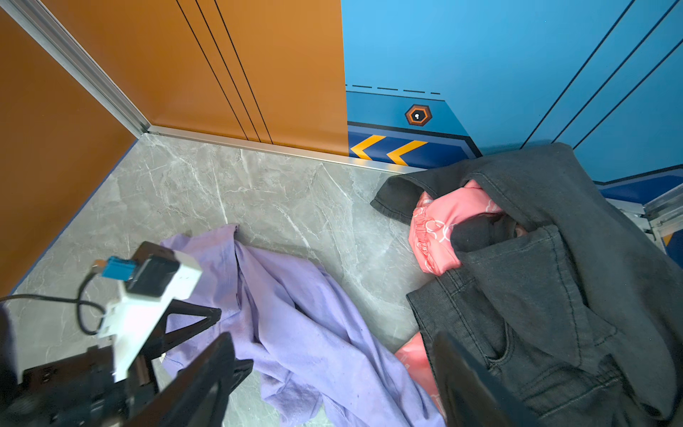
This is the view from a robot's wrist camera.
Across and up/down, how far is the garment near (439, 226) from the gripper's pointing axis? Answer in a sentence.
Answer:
The sideways and vertical offset from the gripper's axis to the garment near (439, 226) is 16.4 cm to the right and 10.0 cm down.
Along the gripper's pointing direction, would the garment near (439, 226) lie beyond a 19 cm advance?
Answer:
yes
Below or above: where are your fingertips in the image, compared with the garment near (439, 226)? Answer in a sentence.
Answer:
In the image, the fingertips are below the garment near (439, 226).
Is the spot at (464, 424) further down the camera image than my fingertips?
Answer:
Yes.
